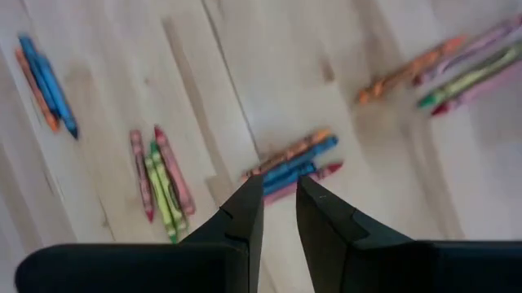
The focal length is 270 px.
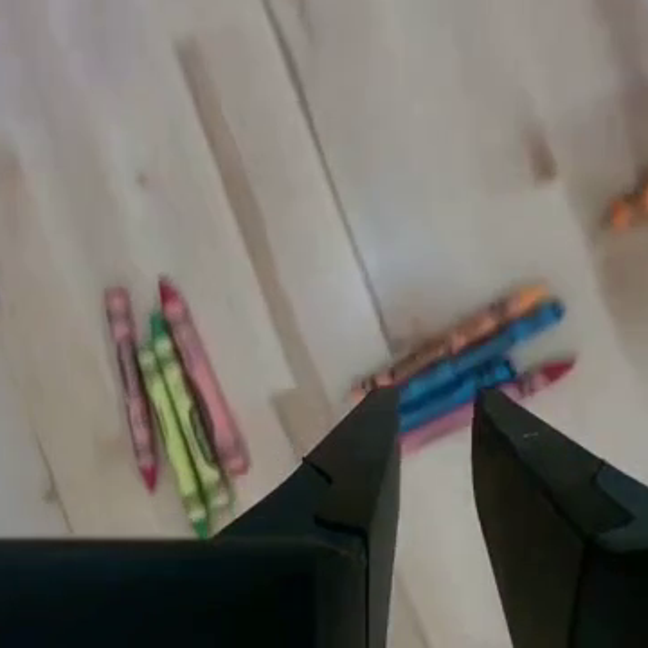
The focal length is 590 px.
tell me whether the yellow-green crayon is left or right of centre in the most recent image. left
